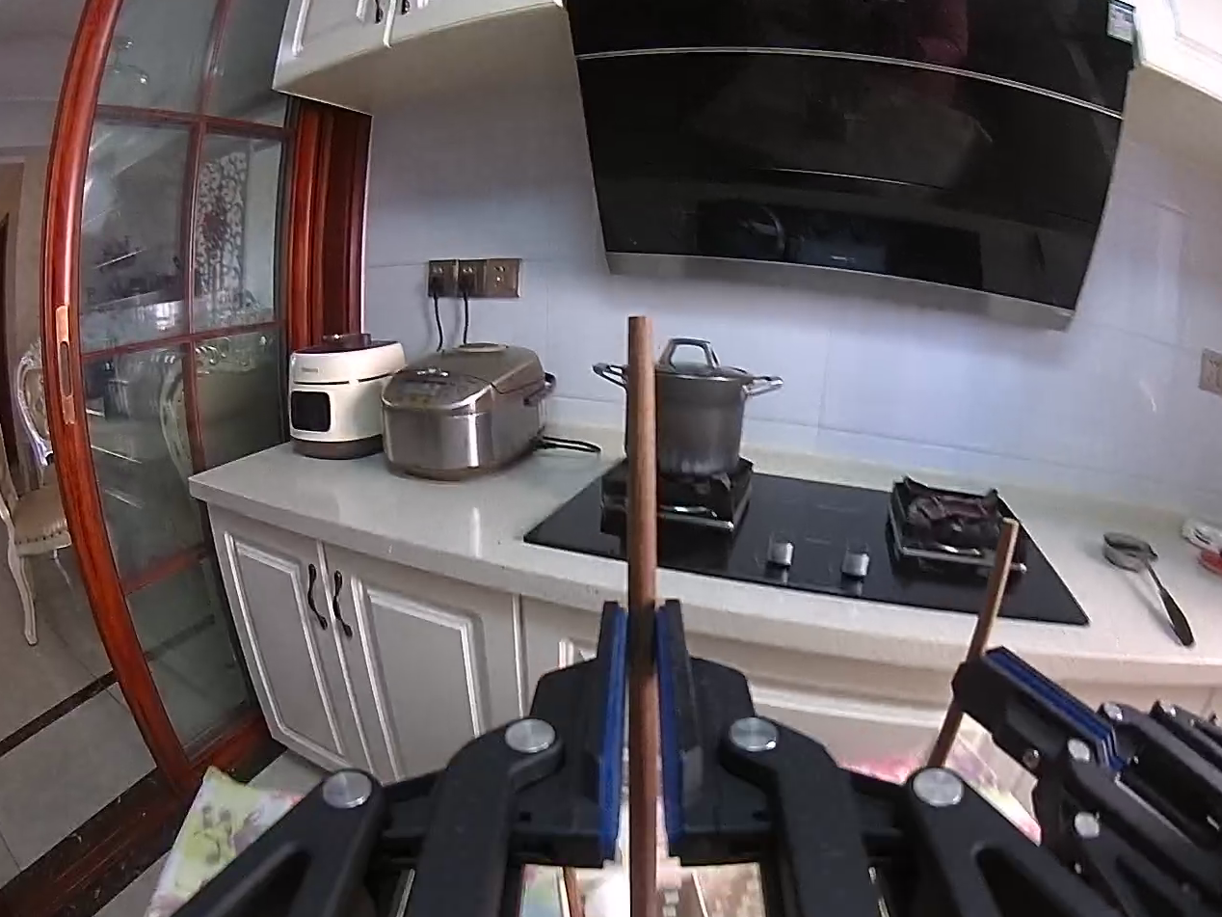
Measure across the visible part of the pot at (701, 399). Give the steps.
Physical size ≈ 18.1 cm
Opposite edges: (668, 474), (723, 366)
Size in pixels = sqrt((723 - 668)^2 + (474 - 366)^2) = 121 px
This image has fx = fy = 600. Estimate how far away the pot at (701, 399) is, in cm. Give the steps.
Distance = focal length * physical size / size in pixels = 600 * 18.1 / 121 = 89.8 cm
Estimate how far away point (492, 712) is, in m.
0.869
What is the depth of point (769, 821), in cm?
6.4
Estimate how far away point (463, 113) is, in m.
1.184
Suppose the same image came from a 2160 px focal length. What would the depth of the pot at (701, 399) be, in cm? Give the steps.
Distance = focal length * physical size / size in pixels = 2160 * 18.1 / 121 = 323.1 cm
